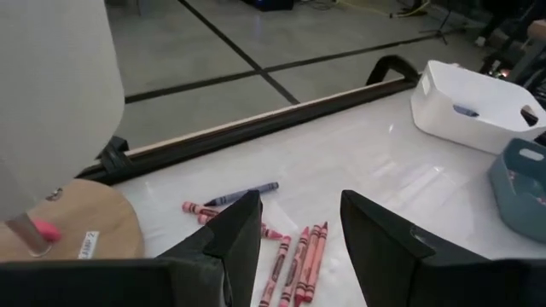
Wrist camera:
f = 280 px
To line the gripper up with the wooden disc located at (91,208), it needs to move 17.5 cm to the left.
For the jaws to point directly at the wooden disc located at (91,208), the camera frame direction is down.
The axial distance from the jaws to the wooden disc located at (91,208) is 11.7 cm.
Laterally, the blue crayon located at (271,186) lies away from the gripper tips by 1.5 cm to the left.
